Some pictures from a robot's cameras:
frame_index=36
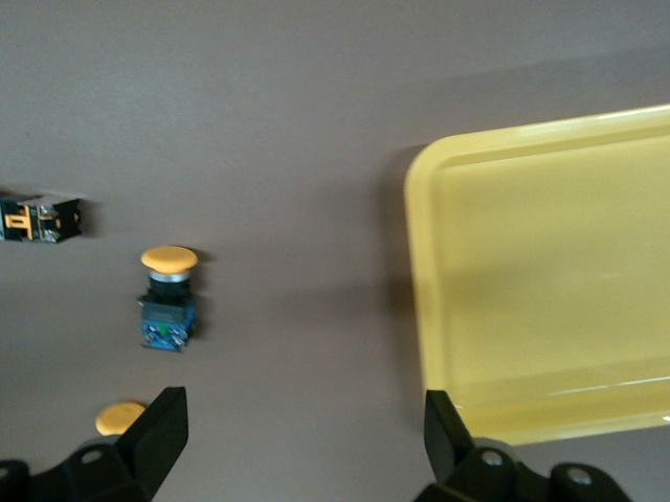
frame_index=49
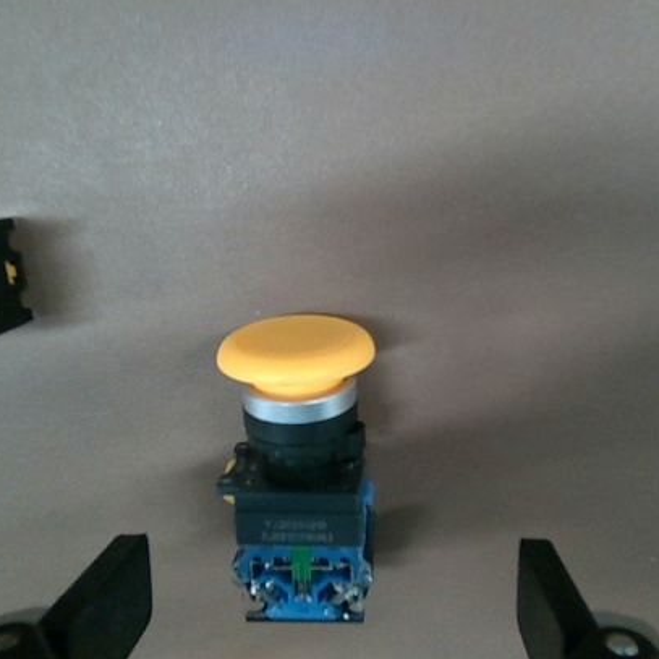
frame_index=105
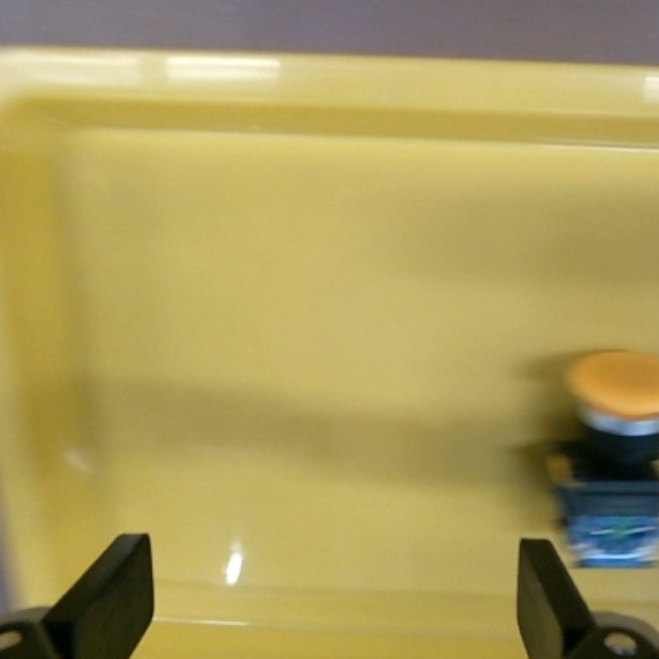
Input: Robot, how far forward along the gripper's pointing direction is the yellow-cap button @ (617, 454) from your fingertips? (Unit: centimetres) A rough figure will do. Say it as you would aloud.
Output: Six centimetres.
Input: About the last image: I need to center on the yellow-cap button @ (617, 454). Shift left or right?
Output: Right.
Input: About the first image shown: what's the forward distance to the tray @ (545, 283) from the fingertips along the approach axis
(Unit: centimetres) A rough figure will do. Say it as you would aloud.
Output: Seventeen centimetres.
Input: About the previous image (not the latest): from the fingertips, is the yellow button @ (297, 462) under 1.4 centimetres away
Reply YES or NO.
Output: NO.
